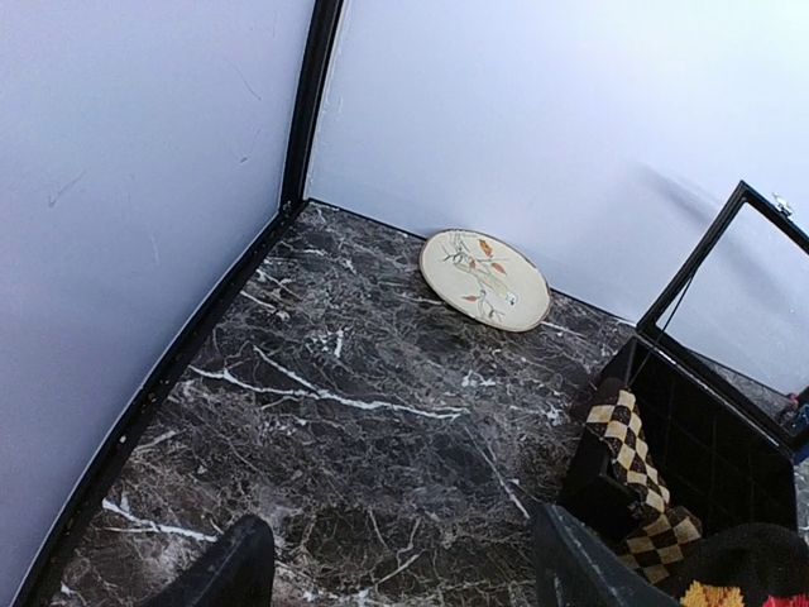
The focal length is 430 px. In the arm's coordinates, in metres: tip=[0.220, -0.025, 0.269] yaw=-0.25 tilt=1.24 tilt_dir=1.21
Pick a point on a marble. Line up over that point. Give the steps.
Marble: pixel (395, 430)
Spot straight below the gripper: below the picture
Error right in the picture: about 0.075 m
Error up in the picture: about 0.185 m
Picture right, in the arm's axes = (cos(yaw), sin(yaw)) = (cos(-0.25), sin(-0.25)) = (0.969, -0.247)
Picture up, in the arm's axes = (-sin(yaw), cos(yaw)) = (0.247, 0.969)
Move = error right * picture right + error up * picture up = 0.075 * (0.969, -0.247) + 0.185 * (0.247, 0.969) = (0.118, 0.161) m
Goal = tip + move = (0.220, -0.025) + (0.118, 0.161) = (0.338, 0.136) m
Length of the move = sqrt(0.118^2 + 0.161^2) = 0.200 m
Lined up already (within 0.02 m)? 0.200 >= 0.02, so no
